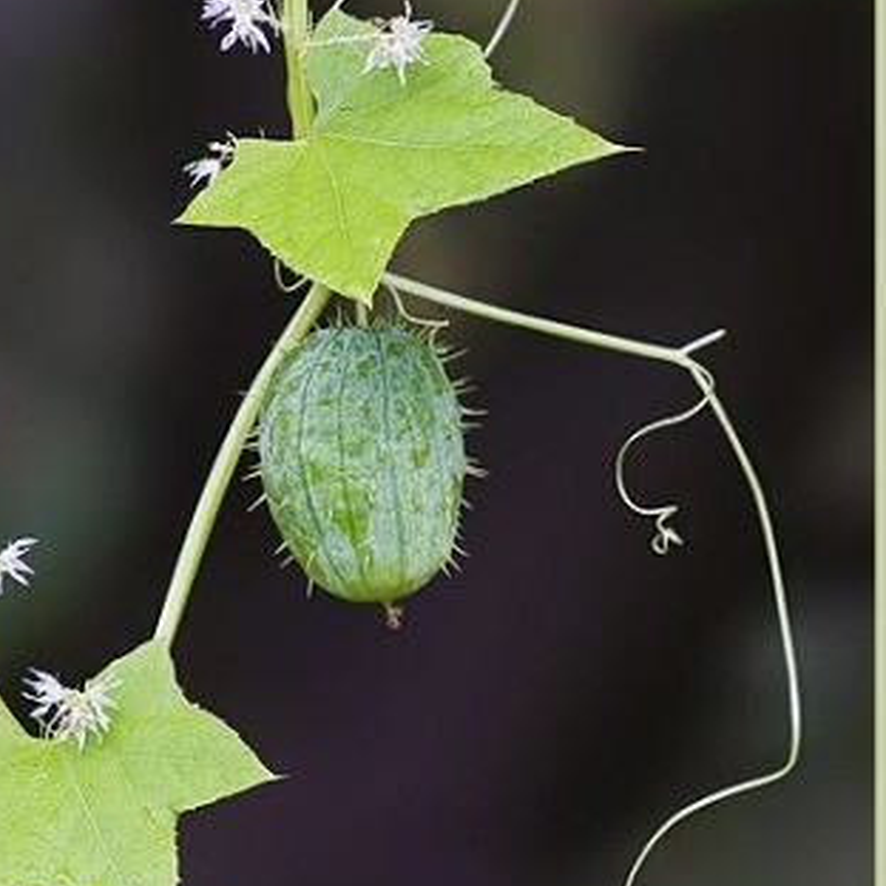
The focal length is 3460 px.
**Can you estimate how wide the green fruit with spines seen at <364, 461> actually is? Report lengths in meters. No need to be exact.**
0.03 m

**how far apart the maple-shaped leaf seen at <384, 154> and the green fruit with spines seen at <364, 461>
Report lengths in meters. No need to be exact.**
0.04 m

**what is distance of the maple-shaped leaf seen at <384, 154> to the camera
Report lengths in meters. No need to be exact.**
0.49 m

